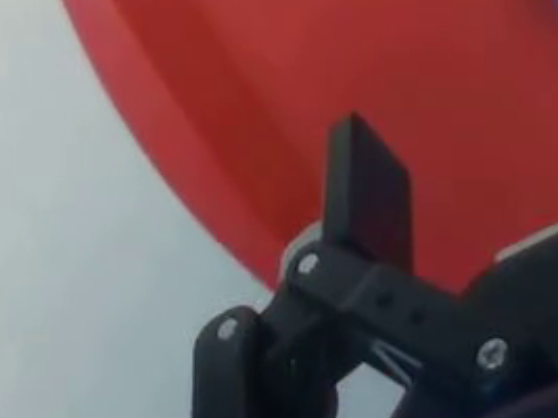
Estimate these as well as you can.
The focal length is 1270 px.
Input: depth from camera for the spot at pixel (x=550, y=19)
Measure in centimetres. A rough figure will do. Tell me briefly.
Output: Around 40 cm.
Input: Which sits further from the lens, the spot at pixel (x=78, y=201) or the spot at pixel (x=159, y=15)? Tell me briefly.
Output: Probably the spot at pixel (x=78, y=201).
Input: For this image, determine the depth of the spot at pixel (x=548, y=159). Measure in centimetres. A rough figure will do. Tell me briefly.
Output: Depth: 43 cm.
Input: If you stretched a string from the spot at pixel (x=548, y=159) straight to the spot at pixel (x=262, y=178), how long would it be? Measure in centimetres. A rough figure will do. Tell me briefly.
Output: 10 cm or so.
Input: If I'm looking through this camera, how far away is the spot at pixel (x=42, y=260)? Measure in centimetres. A rough figure will do. Tell me briefly.
Output: Roughly 52 cm.
Input: If I'm looking through this camera, how far away is the spot at pixel (x=262, y=178)? Measure in centimetres. A rough figure will do. Tell me briefly.
Output: It's roughly 44 cm from the lens.
Input: What is the Euclidean distance between the spot at pixel (x=42, y=260) and the spot at pixel (x=230, y=164)? Measure in centimetres. A rough figure will do. Tell me briefly.
Output: About 12 cm, straight-line.
